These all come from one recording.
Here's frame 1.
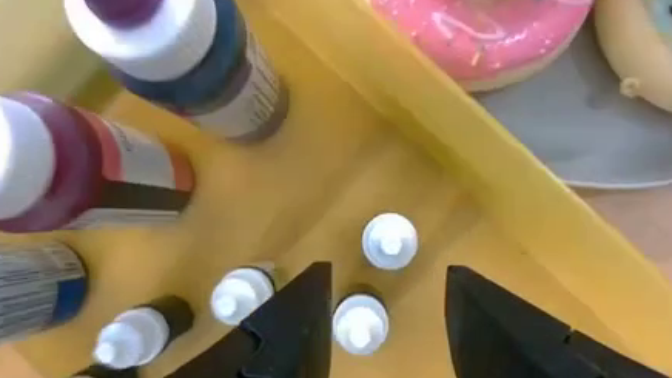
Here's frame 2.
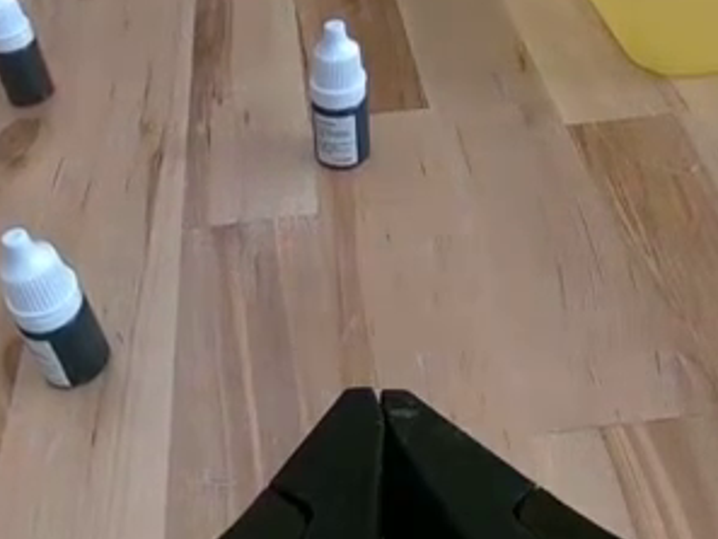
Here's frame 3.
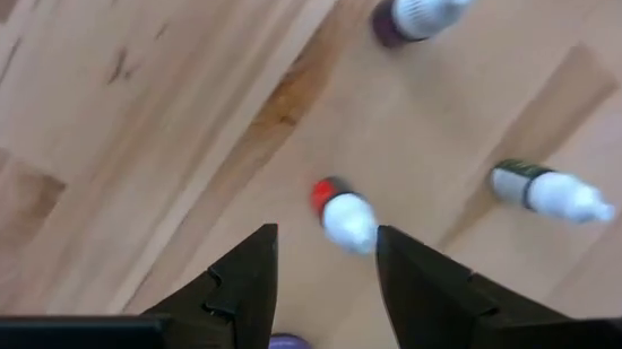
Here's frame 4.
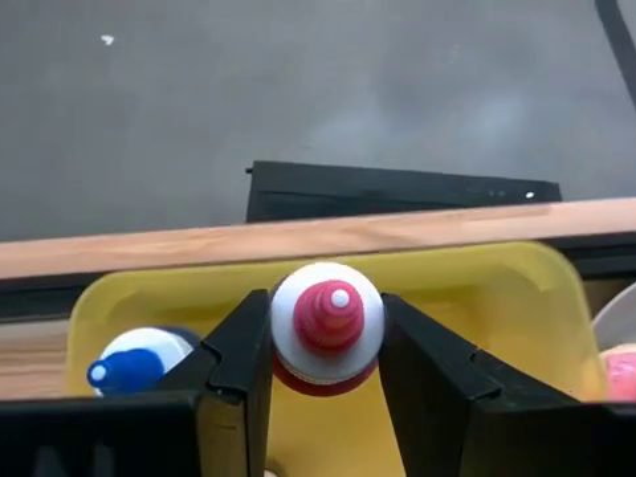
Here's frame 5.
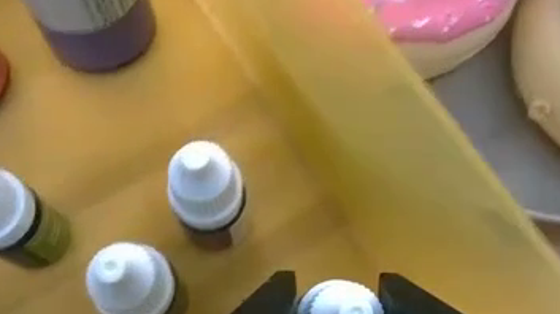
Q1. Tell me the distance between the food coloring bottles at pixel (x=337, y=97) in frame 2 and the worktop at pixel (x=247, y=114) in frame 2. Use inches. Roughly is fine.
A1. 2

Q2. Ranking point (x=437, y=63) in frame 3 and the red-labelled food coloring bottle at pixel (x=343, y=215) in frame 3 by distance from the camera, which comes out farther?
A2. point (x=437, y=63) in frame 3

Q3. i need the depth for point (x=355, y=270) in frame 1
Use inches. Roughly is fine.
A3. 7

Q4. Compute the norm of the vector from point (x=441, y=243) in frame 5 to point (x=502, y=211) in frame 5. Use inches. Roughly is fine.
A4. 1

